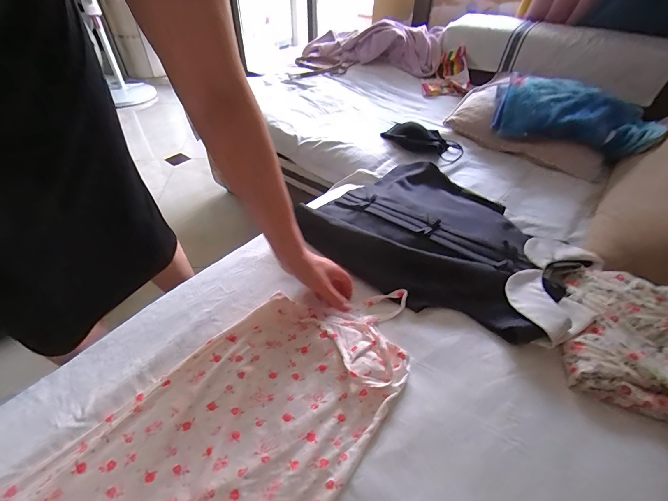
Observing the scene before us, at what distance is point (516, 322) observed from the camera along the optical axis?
20.03 inches

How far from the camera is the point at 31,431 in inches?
15.94

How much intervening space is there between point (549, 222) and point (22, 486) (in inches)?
37.69

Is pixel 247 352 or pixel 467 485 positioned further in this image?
pixel 247 352

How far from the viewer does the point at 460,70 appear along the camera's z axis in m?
1.181

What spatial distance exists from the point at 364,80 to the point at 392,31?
0.217 metres

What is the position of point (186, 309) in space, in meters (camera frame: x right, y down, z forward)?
(-0.238, 0.096, 0.530)

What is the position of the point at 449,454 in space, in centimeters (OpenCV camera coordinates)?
(14.1, 24.8, 39.9)

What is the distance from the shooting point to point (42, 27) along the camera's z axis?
0.416 m

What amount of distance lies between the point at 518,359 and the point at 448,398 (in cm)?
13.1

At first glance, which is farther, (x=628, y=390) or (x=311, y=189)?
(x=311, y=189)

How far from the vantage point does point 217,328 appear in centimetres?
51.0

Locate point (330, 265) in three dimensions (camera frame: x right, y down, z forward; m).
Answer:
(-0.006, 0.024, 0.522)

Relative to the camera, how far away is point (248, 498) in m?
0.364

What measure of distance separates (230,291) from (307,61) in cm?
123.5

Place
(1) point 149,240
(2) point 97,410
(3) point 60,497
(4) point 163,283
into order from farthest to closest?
(4) point 163,283 > (1) point 149,240 > (2) point 97,410 > (3) point 60,497

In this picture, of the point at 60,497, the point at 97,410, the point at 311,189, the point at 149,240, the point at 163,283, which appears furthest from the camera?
the point at 311,189

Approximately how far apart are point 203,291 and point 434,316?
1.289 ft

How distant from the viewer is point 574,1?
3.550 ft

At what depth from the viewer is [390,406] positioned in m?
0.431

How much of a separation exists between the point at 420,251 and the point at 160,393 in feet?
1.501

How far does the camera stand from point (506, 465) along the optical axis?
1.281ft
